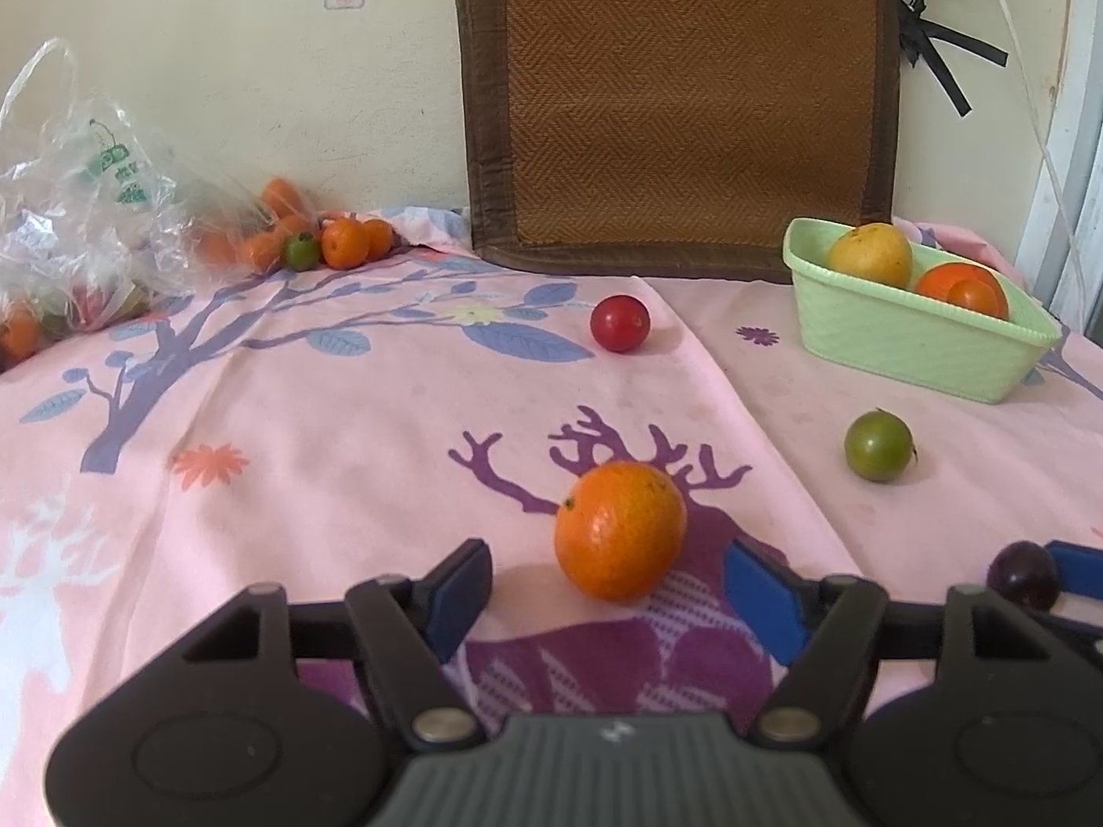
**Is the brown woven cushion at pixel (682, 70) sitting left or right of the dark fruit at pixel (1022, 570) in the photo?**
left

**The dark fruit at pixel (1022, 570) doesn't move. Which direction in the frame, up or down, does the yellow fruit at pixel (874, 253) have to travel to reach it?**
down

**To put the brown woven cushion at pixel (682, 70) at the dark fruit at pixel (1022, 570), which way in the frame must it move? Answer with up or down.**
down

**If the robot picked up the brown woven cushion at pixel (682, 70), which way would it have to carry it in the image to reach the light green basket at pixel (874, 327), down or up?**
down

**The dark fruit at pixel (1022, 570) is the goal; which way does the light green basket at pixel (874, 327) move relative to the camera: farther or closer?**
closer

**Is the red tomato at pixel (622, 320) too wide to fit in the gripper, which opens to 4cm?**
no

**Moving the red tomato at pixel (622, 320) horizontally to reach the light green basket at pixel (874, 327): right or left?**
right

